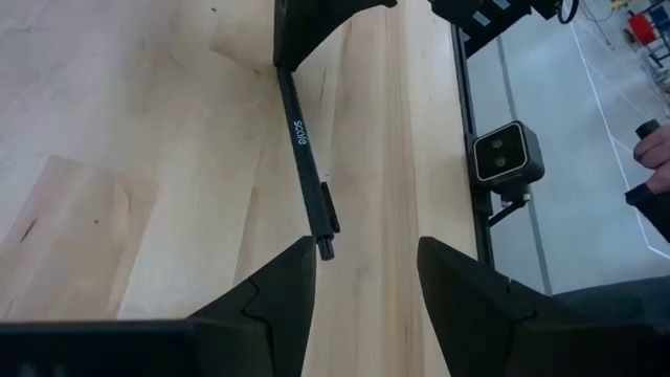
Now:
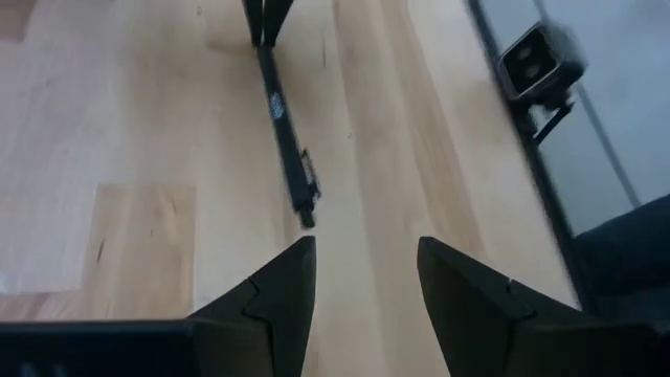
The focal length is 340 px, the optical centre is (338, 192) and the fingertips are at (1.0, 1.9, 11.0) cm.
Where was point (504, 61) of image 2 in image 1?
[476, 145]
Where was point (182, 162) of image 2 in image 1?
[152, 158]
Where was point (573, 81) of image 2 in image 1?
[531, 181]
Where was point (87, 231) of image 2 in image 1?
[19, 205]
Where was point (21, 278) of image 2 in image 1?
out of view
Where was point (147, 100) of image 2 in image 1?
[133, 83]
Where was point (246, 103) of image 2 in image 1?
[237, 116]
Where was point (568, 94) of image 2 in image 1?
[526, 191]
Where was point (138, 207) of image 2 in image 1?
[89, 192]
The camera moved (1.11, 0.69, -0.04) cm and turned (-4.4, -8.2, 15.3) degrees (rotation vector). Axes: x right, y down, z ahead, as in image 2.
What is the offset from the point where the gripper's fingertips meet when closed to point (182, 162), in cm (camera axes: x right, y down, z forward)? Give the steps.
Match in image 1: (152, 158)
Lens distortion: small
Without the rotation = (152, 158) rotated by (4.4, 8.2, -15.3) degrees = (204, 176)
Parallax in x = 204 - 182 = 22 px
Pixels from centre = 204 - 338 = -134 px
Depth = (focal length * move right - pixels from centre * move ahead) / parallax = (340 * 1.11 - (-134) * (-0.04)) / 22 = (377.4 - 5.36) / 22 = 372.04 / 22 = 16.9 cm
Right of the camera = (x - centre x) * depth / focal length = (182 - 338) * 16.9 / 340 = -7.8 cm
Down from the camera = (y - centre y) * depth / focal length = (162 - 192) * 16.9 / 340 = -1.5 cm
Offset = (right, down, depth) - fingertips = (-7.8, -1.5, 16.9) - (1.0, 1.9, 11.0) = (-8.8, -3.4, 5.9) cm
Between the fingers? no
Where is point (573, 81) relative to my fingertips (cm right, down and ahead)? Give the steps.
Match in image 1: (531, 181)
Lens distortion: small
Without the rotation = (531, 181) rotated by (4.4, 8.2, -15.3) degrees = (589, 89)
Parallax in x = 589 - 573 = 16 px
Pixels from centre = 589 - 338 = 251 px
Depth = (focal length * move right - pixels from centre * move ahead) / parallax = (340 * 1.11 - 251 * (-0.04)) / 16 = (377.4 - (-10.04)) / 16 = 387.44 / 16 = 24.2 cm
Right of the camera: about 17.0 cm
Down from the camera: about -8.0 cm
Offset = (right, down, depth) - fingertips = (17.0, -8.0, 24.2) - (1.0, 1.9, 11.0) = (16.0, -9.9, 13.2) cm
Between the fingers? no
